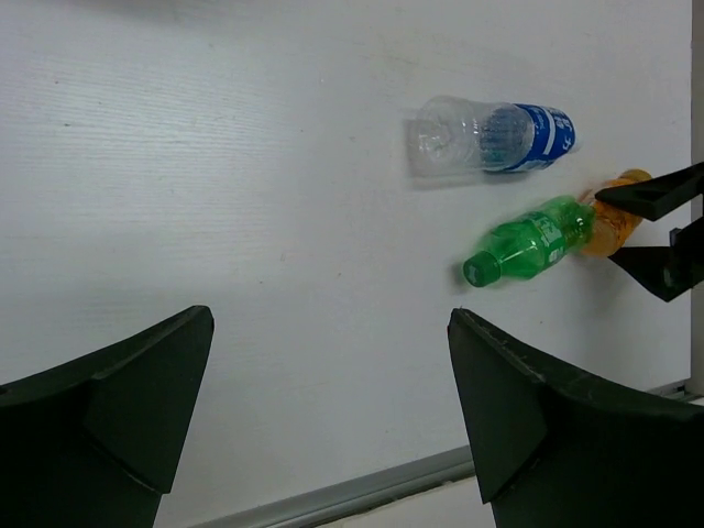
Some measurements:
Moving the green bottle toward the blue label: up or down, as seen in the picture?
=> Up
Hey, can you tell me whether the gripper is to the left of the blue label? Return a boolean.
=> True
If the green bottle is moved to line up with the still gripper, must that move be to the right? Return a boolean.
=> False
